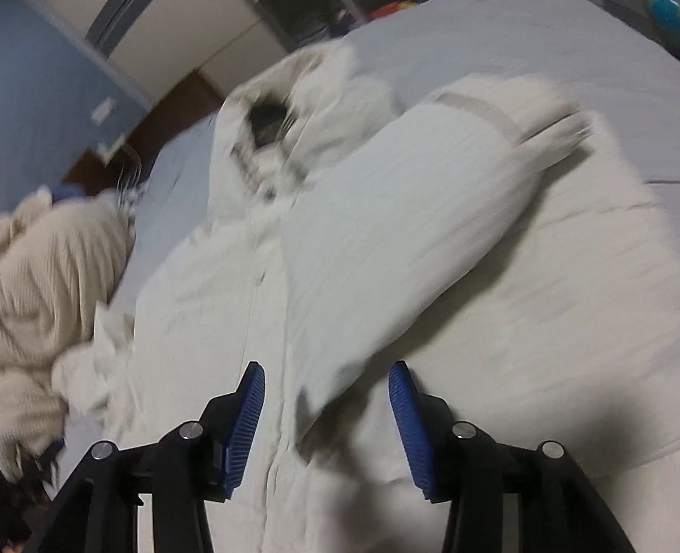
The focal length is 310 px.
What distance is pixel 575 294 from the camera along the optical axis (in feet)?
0.32

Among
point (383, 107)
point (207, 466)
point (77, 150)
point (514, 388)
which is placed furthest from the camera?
point (77, 150)

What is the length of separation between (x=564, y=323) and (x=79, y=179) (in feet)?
5.53

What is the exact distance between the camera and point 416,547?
0.10 m

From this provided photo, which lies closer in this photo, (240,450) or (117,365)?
(240,450)

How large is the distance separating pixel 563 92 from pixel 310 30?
62.51 inches

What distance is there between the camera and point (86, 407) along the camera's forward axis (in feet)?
1.22

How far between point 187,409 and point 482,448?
0.838 feet

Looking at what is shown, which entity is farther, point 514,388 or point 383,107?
point 383,107

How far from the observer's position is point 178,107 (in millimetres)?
970

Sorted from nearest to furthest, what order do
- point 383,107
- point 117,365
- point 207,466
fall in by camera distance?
point 207,466 → point 383,107 → point 117,365

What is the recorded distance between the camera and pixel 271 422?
0.19m

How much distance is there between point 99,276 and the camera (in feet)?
1.90

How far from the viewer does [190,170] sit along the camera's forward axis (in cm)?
72.0

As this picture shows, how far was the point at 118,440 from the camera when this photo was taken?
0.809ft

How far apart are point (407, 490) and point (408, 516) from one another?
0.045 ft

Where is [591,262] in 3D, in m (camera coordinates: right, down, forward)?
(0.103, -0.007, 0.099)

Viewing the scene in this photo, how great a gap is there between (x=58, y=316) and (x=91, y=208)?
324mm

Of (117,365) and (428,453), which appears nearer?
(428,453)

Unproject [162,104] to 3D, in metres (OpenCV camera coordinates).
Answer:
(-0.682, -0.687, 0.954)

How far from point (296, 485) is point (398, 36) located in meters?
0.71

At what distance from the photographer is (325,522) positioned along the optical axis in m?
0.13

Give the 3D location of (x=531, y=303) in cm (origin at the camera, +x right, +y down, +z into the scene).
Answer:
(7.8, 1.0, 11.2)
